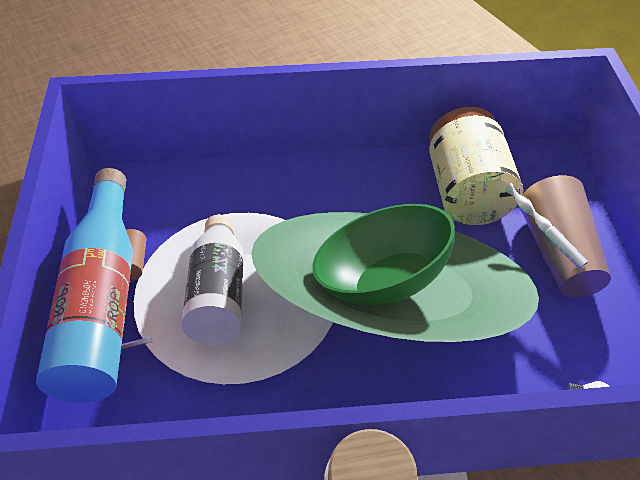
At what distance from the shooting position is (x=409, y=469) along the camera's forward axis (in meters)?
0.432

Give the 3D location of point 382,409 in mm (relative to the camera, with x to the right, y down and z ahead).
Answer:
(44, 119, 469)

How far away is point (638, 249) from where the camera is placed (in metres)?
0.677

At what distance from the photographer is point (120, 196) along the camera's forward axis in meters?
0.653

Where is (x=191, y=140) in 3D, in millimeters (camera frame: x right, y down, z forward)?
(-146, -113, 764)

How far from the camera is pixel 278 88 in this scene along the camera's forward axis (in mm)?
716

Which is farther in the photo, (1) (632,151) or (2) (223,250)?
(1) (632,151)

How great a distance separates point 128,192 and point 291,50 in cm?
31.9

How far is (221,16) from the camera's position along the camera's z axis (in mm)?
971

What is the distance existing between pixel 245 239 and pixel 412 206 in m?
0.190

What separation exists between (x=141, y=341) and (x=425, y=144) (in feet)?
1.319

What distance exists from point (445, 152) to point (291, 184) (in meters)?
0.177

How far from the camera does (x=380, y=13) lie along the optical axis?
0.975 metres

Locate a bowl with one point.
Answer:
(385,254)

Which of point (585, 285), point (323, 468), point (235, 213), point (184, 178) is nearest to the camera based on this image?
point (323, 468)

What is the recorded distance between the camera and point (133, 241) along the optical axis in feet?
2.160

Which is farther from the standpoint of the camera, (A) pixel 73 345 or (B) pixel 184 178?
(B) pixel 184 178

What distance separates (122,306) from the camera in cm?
56.9
